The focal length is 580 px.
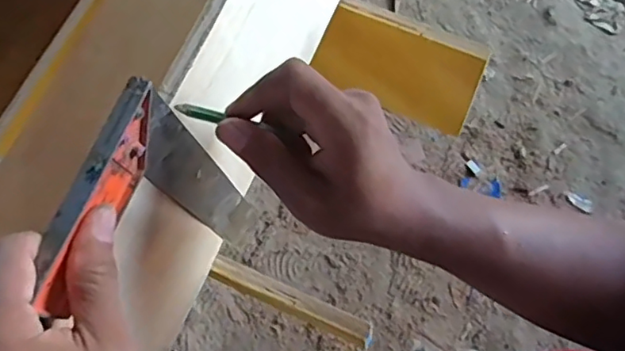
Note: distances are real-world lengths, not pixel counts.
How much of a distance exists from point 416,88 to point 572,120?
3.880 feet

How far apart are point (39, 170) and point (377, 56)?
1.195 feet

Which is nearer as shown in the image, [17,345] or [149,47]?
[17,345]

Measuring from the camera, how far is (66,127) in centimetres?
57.6

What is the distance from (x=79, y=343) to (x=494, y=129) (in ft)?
5.13

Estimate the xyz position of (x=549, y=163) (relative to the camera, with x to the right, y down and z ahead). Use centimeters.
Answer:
(67.6, -3.5, 163.3)

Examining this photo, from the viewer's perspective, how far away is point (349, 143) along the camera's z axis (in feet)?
1.05

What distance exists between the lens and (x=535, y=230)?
1.279 feet

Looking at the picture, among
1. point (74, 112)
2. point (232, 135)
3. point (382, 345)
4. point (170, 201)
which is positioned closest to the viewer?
point (232, 135)

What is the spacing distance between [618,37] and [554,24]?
0.19 meters

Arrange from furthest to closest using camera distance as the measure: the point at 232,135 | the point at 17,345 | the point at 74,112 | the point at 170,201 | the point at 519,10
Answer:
1. the point at 519,10
2. the point at 74,112
3. the point at 170,201
4. the point at 232,135
5. the point at 17,345

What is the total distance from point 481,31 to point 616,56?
40.4cm

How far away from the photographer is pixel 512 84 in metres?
1.72

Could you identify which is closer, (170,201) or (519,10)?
(170,201)

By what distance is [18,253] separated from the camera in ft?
0.85

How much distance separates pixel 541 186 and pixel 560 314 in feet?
4.23

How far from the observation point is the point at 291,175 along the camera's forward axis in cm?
33.8

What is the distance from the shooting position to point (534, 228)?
1.283ft

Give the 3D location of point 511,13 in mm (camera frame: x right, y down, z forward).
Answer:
(614, -502, 1759)

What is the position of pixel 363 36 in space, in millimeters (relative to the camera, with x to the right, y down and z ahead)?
(54, -146, 605)

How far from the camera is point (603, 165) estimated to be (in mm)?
1598

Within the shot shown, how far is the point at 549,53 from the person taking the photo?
1705mm

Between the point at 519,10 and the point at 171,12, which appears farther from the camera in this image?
the point at 519,10
